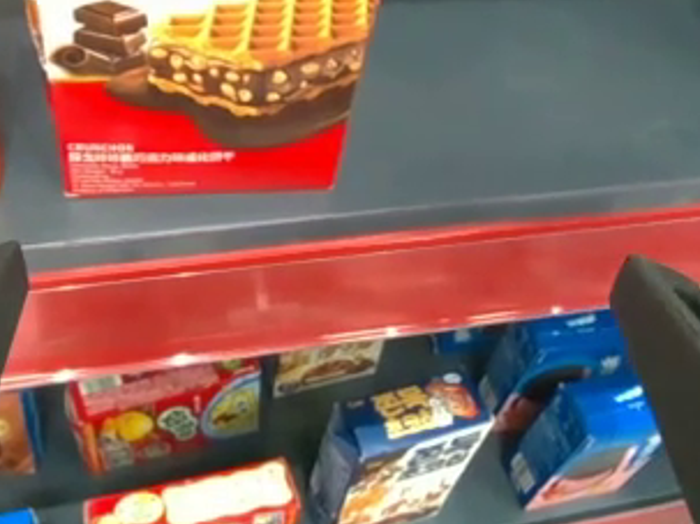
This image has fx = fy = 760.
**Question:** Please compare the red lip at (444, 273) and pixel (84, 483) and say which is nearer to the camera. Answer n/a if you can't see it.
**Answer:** red lip at (444, 273)

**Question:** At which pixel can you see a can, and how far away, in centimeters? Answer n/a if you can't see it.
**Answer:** n/a

